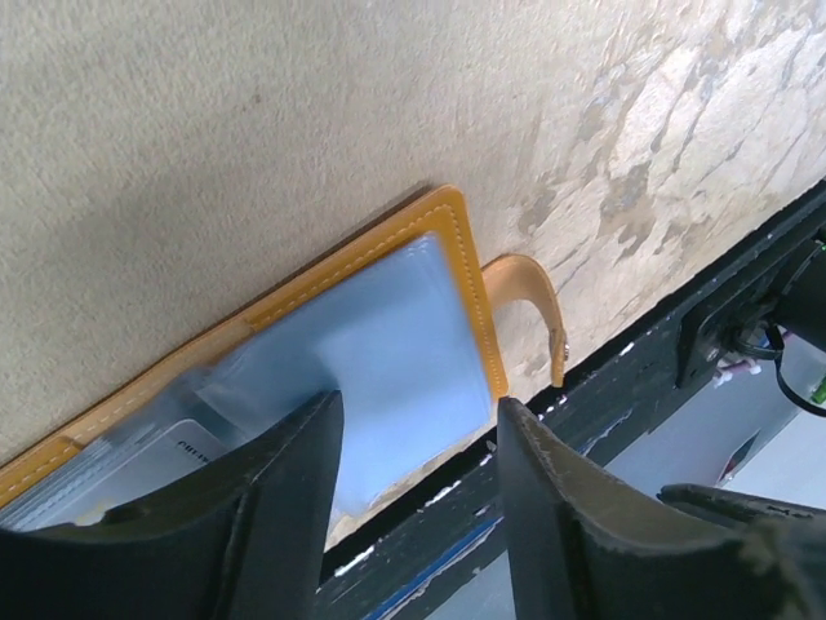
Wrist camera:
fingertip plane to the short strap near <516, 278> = 0.05 meters
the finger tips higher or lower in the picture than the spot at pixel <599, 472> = higher
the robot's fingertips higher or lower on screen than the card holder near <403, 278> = lower
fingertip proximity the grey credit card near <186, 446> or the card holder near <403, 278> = the card holder
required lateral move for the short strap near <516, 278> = right
